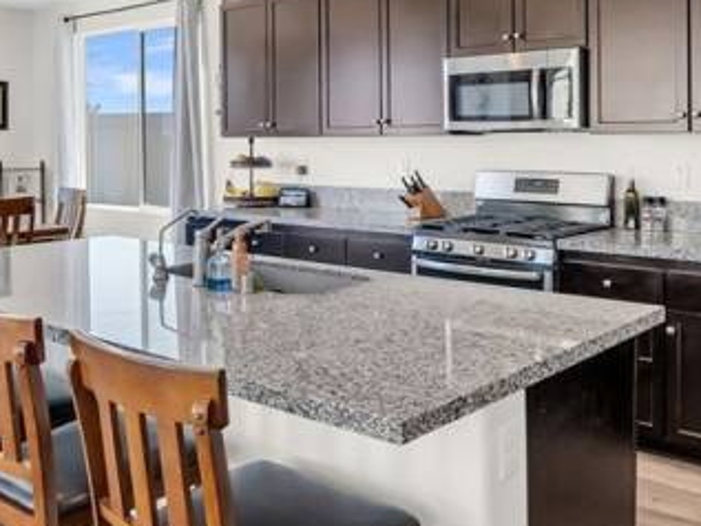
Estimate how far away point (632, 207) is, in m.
4.051
